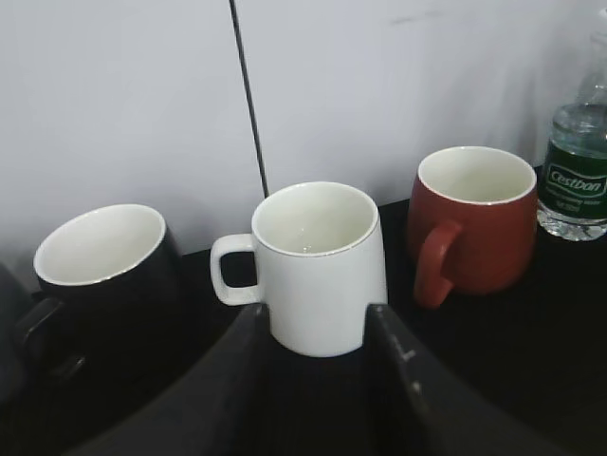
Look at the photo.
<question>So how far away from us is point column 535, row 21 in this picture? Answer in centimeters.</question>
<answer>37.4</answer>
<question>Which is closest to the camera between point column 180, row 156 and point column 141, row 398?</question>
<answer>point column 141, row 398</answer>
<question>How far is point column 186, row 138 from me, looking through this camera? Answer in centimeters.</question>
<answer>35.9</answer>
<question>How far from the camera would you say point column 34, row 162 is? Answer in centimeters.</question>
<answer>34.4</answer>
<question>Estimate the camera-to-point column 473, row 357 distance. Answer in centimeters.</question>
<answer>27.7</answer>
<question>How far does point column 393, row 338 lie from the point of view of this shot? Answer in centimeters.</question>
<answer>9.5</answer>
